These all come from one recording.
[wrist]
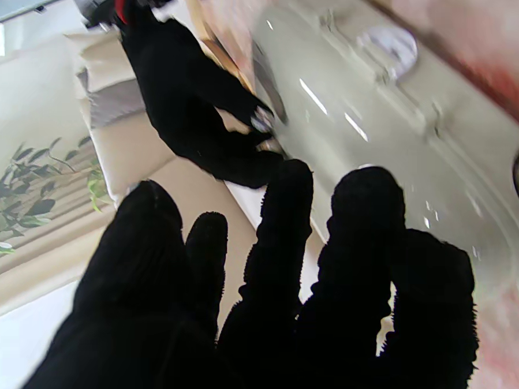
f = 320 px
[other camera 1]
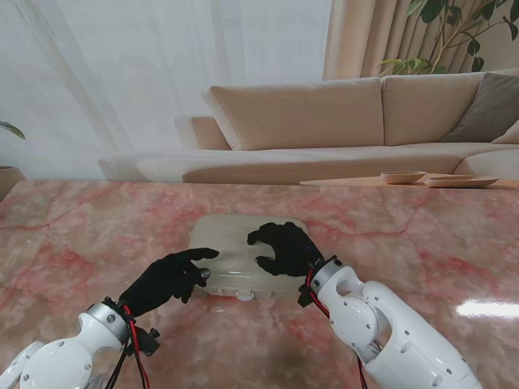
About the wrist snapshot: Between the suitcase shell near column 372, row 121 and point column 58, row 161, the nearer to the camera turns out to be the suitcase shell near column 372, row 121.
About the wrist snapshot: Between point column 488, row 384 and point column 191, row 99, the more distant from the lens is point column 488, row 384.
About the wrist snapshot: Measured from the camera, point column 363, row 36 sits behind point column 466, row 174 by 3.5 centimetres.
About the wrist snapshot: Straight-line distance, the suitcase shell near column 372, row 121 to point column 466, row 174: 5.7 centimetres.
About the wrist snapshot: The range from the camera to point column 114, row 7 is 20.8 centimetres.
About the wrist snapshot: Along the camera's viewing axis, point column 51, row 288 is 55.5 centimetres out.
